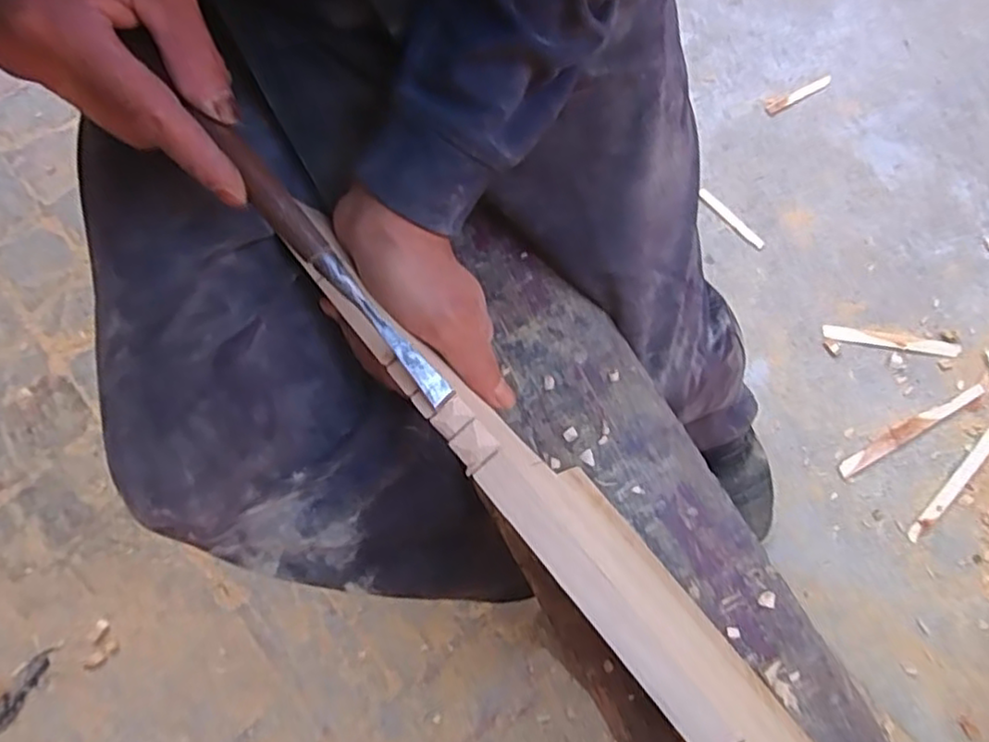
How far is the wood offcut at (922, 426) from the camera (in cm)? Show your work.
Opposite edges: (839, 472), (984, 384)
Physical size ≈ 25.5 cm
Apparent size = √((984 - 839)² + (472 - 384)²) = 170 px
Focal length ≈ 670 px
Depth = focal length × physical size / apparent size = 670 × 25.5 / 170 = 100.5 cm
